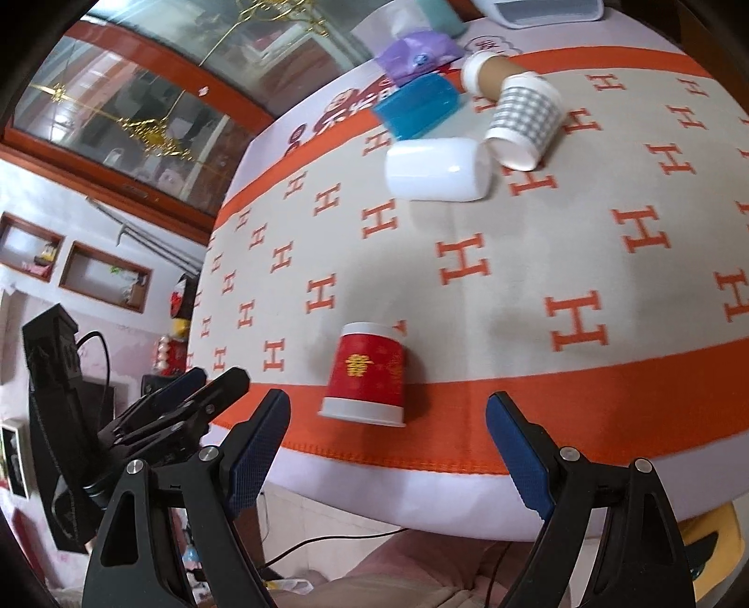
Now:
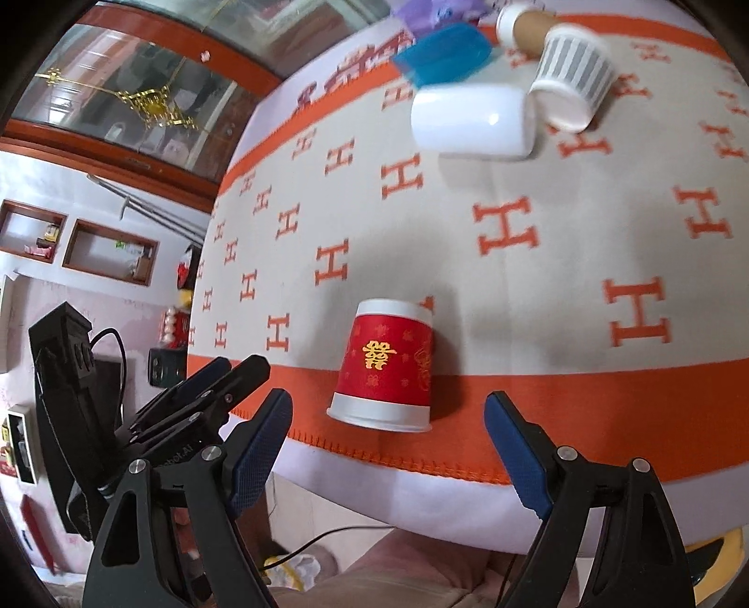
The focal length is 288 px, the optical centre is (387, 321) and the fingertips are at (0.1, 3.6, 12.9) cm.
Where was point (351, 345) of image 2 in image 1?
[336, 360]
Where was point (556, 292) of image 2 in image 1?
[505, 310]
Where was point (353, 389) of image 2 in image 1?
[339, 393]
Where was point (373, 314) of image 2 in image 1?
[354, 333]
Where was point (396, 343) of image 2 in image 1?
[372, 356]
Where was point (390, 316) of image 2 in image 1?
[368, 334]
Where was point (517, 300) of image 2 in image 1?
[473, 319]
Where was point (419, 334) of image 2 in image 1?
[391, 349]
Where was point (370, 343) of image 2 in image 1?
[352, 356]
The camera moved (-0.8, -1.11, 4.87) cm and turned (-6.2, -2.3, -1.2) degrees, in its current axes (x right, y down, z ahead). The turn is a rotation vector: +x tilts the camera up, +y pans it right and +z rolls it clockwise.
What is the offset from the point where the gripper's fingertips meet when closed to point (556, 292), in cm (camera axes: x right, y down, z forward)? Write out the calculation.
In image 1: (505, 310)
Lens distortion: too large to triangulate
Estimated depth: about 17.0 cm
Right of the camera: about 11.5 cm
Down from the camera: about -2.0 cm
Offset = (right, down, depth) - fingertips = (11.5, -2.0, 17.0) - (0.1, 3.6, 12.9) = (11.4, -5.6, 4.1) cm
Between the fingers? no
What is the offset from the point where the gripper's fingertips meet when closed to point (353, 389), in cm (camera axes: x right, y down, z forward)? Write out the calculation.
In image 1: (339, 393)
Lens distortion: small
Corrected for the turn = (339, 393) rotated by (6.2, 2.3, 1.2) degrees = (351, 359)
Disparity in y = 359 - 389 = -30 px
Pixels from centre = 359 - 321 = 38 px
Depth = (focal length * move down - pixels from centre * move ahead) / disparity = (288 * (-1.11) - 38 * 4.87) / (-30) = (-319.68 - 185.06) / (-30) = -504.74 / (-30) = 16.8 cm
Right of the camera = (x - centre x) * depth / focal length = (353 - 387) * 16.8 / 288 = -2.0 cm
Down from the camera = (y - centre y) * depth / focal length = (389 - 321) * 16.8 / 288 = 4.0 cm
Offset = (right, down, depth) - fingertips = (-2.0, 4.0, 16.8) - (0.1, 3.6, 12.9) = (-2.1, 0.4, 3.9) cm
Between the fingers? no
